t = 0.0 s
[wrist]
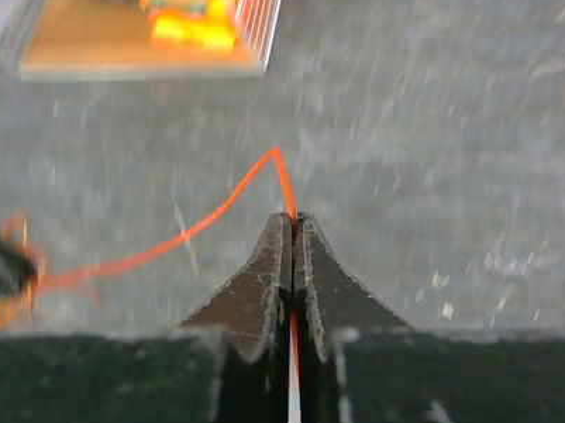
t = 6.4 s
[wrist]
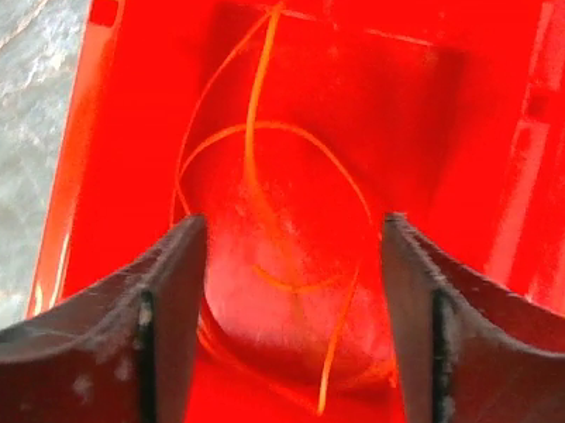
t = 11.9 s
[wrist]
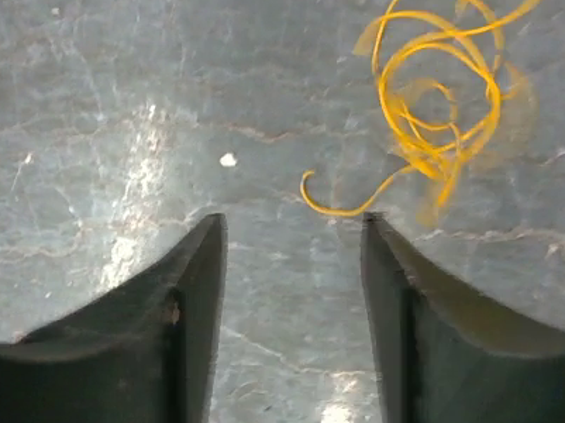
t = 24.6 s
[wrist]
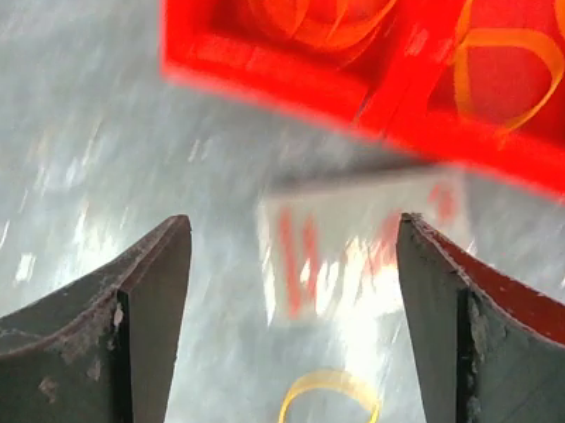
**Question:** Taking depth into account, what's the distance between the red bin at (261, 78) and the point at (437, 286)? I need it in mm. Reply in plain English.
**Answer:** About 186 millimeters apart.

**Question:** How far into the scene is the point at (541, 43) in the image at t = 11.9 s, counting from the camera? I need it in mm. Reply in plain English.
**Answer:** About 247 millimeters.

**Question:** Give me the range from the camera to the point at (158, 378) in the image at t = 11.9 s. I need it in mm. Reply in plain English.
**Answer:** I'd say 84 millimeters.

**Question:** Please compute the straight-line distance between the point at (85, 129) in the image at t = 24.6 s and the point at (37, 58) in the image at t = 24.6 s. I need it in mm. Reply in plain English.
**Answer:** Around 49 millimeters, point to point.

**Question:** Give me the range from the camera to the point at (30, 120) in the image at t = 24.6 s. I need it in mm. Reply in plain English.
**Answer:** Roughly 314 millimeters from the viewpoint.

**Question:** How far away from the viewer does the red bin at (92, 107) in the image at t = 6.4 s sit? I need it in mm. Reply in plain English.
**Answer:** The red bin at (92, 107) in the image at t = 6.4 s sits about 141 millimeters away.

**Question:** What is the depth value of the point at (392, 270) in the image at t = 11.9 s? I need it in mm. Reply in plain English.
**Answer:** Depth: 109 millimeters.

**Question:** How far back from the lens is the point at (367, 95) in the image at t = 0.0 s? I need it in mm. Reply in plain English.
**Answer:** Roughly 500 millimeters.

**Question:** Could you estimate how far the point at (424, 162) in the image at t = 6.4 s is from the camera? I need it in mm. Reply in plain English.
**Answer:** About 206 millimeters from the camera.

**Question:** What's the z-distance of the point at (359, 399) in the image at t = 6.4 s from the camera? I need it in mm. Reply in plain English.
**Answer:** Its depth is about 220 millimeters.

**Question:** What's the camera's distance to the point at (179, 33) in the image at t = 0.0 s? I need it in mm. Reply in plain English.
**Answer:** 558 millimeters from the camera.

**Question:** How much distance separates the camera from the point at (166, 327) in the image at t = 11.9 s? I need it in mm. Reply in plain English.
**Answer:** It's roughly 89 millimeters from the lens.

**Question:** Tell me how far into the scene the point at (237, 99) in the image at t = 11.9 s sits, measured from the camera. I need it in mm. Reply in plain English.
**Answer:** Maybe 260 millimeters.

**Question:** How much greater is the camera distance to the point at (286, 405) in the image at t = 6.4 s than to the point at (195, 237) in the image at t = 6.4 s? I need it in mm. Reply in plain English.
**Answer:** By about 75 millimeters.

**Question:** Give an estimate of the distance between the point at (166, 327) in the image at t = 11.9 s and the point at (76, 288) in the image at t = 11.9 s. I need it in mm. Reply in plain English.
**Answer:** 202 millimeters or so.

